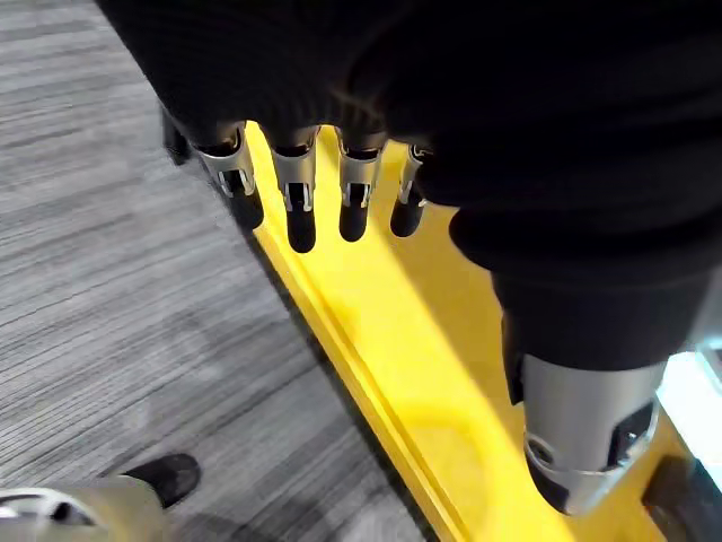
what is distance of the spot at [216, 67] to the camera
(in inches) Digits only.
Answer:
2.6
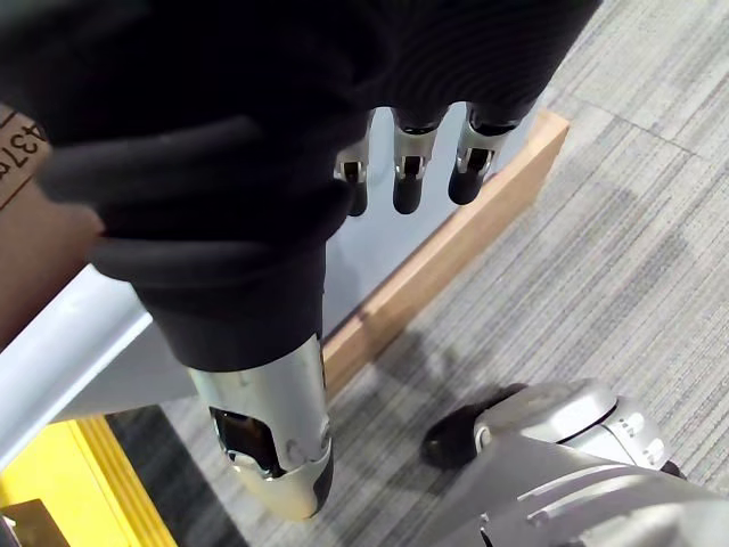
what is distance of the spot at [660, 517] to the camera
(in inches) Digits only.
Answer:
5.5
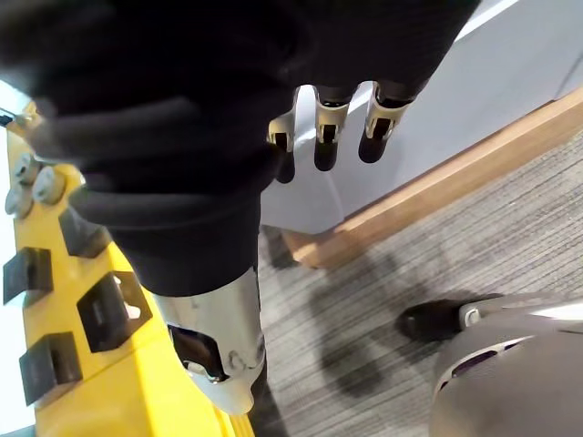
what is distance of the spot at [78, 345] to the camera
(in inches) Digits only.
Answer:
21.9
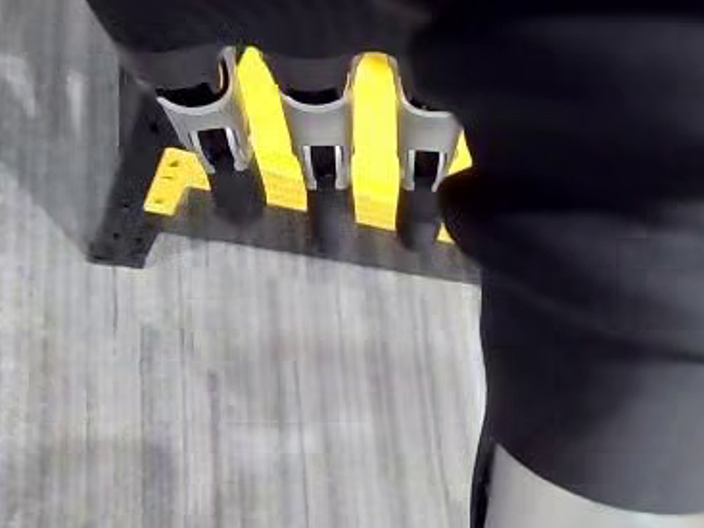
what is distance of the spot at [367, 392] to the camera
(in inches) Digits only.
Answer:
27.5
